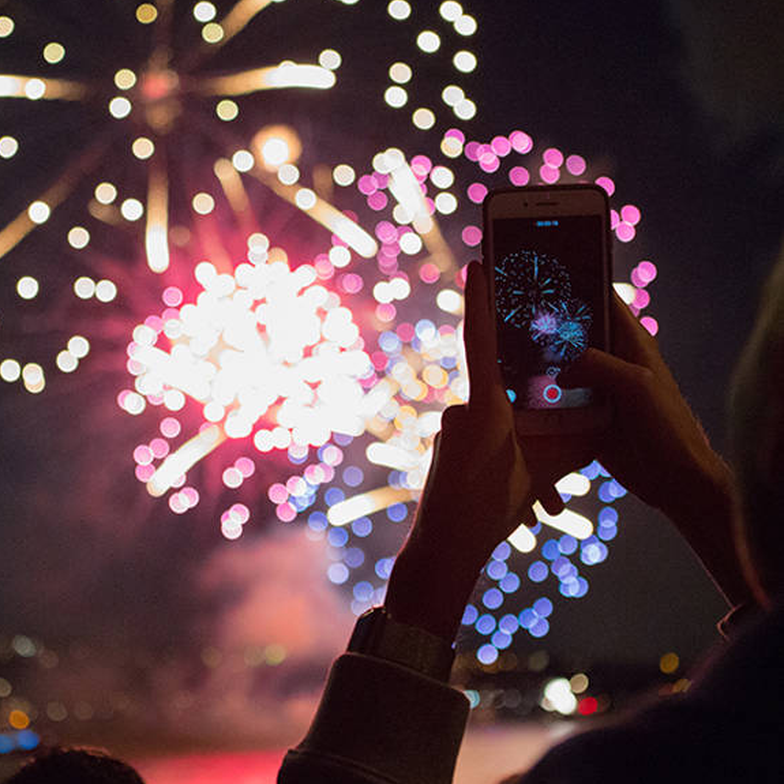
At its longest, the smartphone @ x=548, y=299 measures roughly 138 millimeters.
From the image, the width of the smartphone @ x=548, y=299 is estimated at 66 millimeters.
